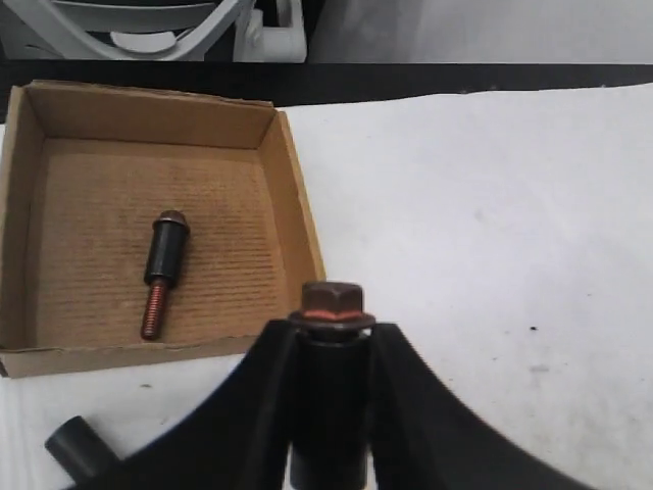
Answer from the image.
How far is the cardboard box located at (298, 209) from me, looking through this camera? Looks like 29.9 centimeters.
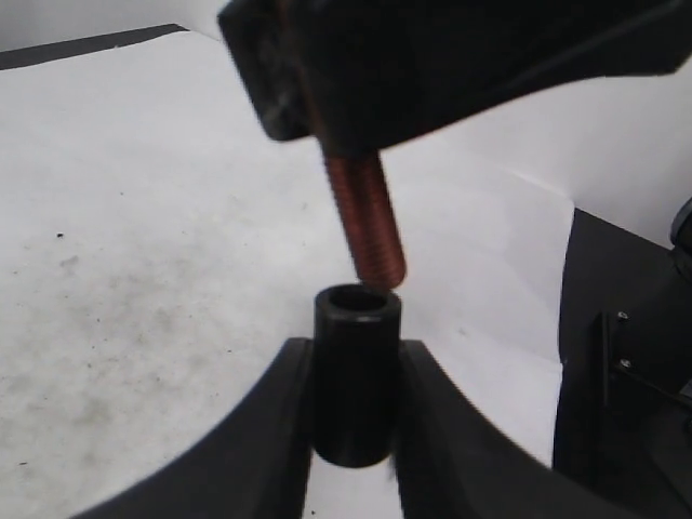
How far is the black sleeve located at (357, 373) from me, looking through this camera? Looks like 10.5 centimeters.
